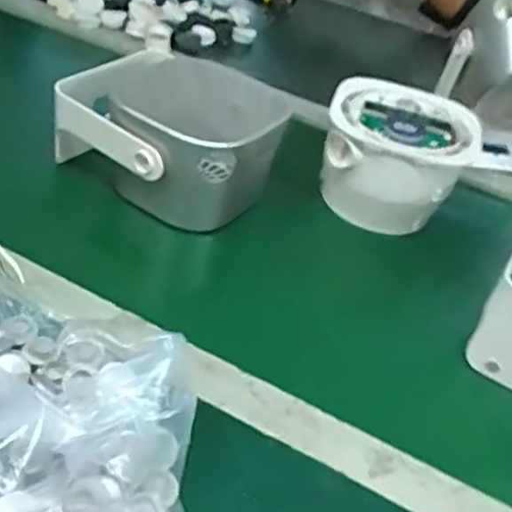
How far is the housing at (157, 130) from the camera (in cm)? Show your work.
Edges: (57, 82), (264, 186)
True size ~ 22.1 cm
Size in the image = sqrt((264 - 57)**2 + (186 - 82)**2) = 232 px
Focal length ~ 670 px
Distance = focal length * true size / size in the image = 670 * 22.1 / 232 = 63.8 cm
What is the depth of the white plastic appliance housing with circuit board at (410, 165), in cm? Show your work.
Edges: (323, 151), (480, 151)
True size ~ 15.7 cm
Size in the image = 480 - 323 = 157 px
Distance = focal length * true size / size in the image = 670 * 15.7 / 157 = 67.0 cm
